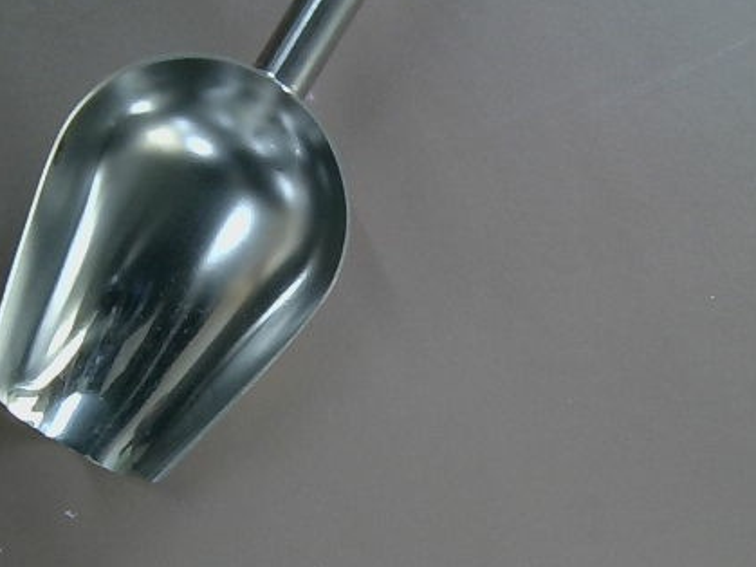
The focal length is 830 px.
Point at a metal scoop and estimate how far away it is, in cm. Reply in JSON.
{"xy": [165, 327], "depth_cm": 28.0}
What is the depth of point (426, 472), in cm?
31.9
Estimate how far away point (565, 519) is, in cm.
32.7
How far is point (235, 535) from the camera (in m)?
0.311
